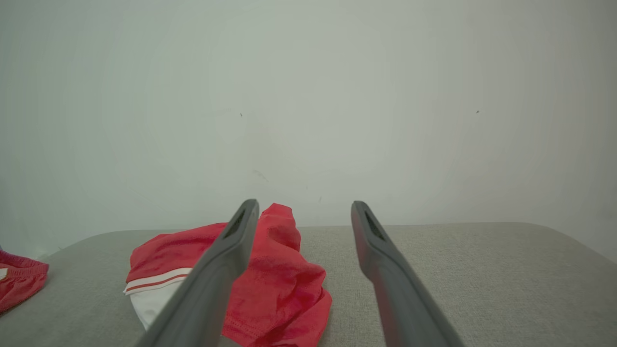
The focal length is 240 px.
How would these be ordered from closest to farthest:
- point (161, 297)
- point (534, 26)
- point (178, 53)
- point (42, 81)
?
1. point (161, 297)
2. point (534, 26)
3. point (178, 53)
4. point (42, 81)

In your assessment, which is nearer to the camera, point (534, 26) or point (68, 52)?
point (534, 26)

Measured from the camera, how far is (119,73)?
609 mm

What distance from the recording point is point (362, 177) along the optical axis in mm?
588

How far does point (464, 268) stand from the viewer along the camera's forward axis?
306 millimetres

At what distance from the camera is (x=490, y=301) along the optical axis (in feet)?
0.820

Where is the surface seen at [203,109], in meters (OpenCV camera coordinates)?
(-0.261, -0.161, 0.604)

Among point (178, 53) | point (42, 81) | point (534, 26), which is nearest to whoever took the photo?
point (534, 26)

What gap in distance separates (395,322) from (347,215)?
22.50 inches

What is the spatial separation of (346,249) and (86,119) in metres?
0.808

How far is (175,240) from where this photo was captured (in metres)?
0.304

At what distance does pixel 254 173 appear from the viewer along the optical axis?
0.633m

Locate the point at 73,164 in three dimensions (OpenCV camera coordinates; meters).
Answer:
(-0.732, -0.028, 0.728)

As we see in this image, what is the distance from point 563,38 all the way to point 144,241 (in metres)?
0.935

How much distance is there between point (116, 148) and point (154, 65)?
0.913 ft

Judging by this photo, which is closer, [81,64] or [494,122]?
[494,122]

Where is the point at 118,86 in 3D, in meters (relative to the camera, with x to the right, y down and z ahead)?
(-0.498, -0.232, 0.620)

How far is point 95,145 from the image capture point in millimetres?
692

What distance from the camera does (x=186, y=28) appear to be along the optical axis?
550 mm

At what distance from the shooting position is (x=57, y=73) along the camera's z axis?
25.04 inches

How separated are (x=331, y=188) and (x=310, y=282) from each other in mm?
375

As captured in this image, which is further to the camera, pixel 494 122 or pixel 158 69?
pixel 158 69

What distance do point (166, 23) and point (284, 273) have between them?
2.101 ft
